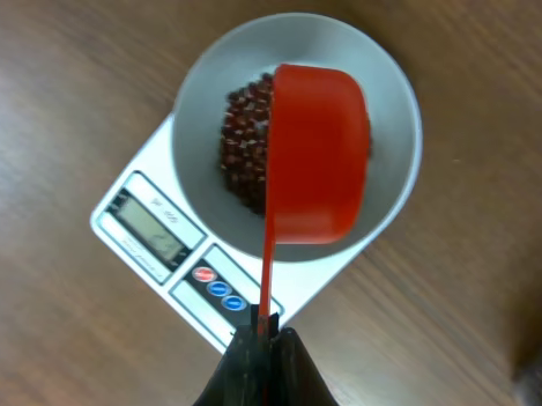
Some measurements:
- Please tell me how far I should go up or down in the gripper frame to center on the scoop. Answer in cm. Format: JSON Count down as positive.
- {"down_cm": -5.0}
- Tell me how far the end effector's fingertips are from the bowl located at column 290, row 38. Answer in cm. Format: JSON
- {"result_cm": 15.3}
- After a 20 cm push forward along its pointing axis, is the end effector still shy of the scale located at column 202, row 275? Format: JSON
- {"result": false}
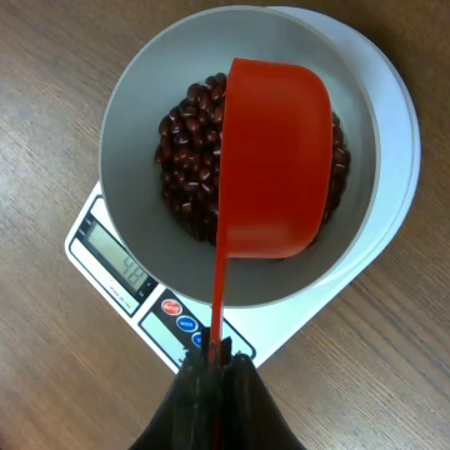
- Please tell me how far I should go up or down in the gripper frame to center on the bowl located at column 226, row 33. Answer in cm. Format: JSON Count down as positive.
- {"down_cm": -7.4}
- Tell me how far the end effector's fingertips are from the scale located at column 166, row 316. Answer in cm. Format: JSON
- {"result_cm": 17.4}
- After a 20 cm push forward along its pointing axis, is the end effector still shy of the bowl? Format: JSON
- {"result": false}
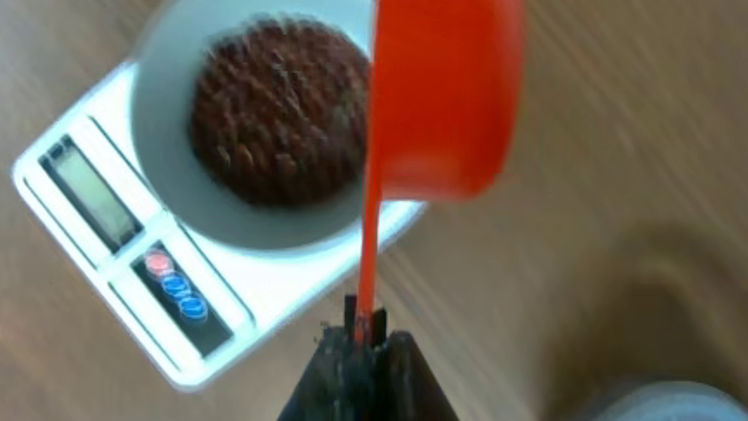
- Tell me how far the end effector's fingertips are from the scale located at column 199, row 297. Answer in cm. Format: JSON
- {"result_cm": 22.8}
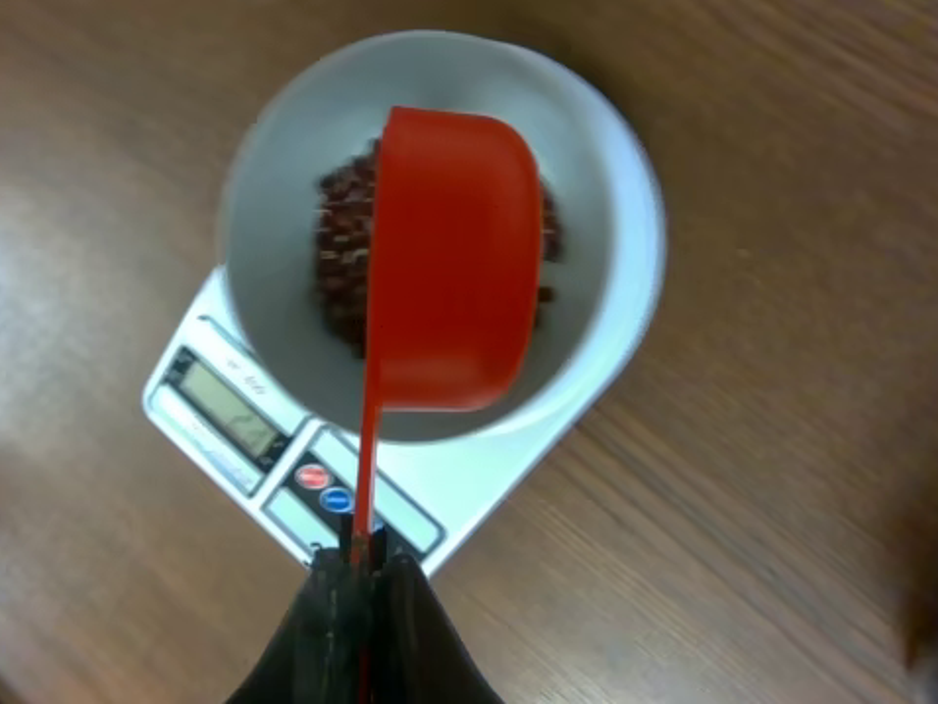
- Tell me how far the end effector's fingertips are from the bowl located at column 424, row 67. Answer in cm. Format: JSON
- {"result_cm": 15.5}
